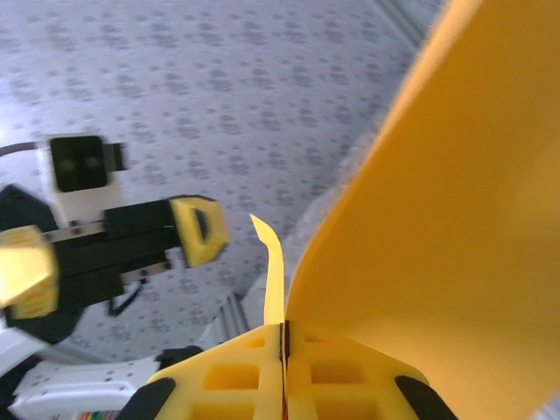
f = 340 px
the surface at (134,339) camera distance (cm): 77.4
the surface at (22,358) range from camera (cm): 39.2
sensor-to-surface at (242,276) distance (cm): 81.3
distance camera to the surface at (129,366) (cm): 47.1
farther of the surface at (205,129) and the surface at (170,373): surface at (205,129)
the surface at (71,179) distance to camera (cm): 25.5
true distance the surface at (22,358) to the surface at (242,276) (cm): 47.0
